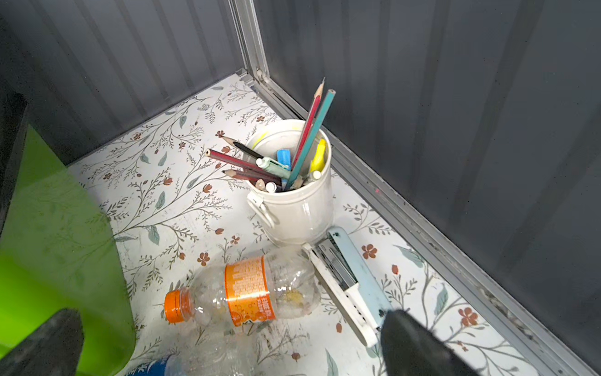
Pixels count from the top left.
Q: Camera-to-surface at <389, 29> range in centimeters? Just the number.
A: 30.7
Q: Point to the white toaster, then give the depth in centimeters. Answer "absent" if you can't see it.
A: absent
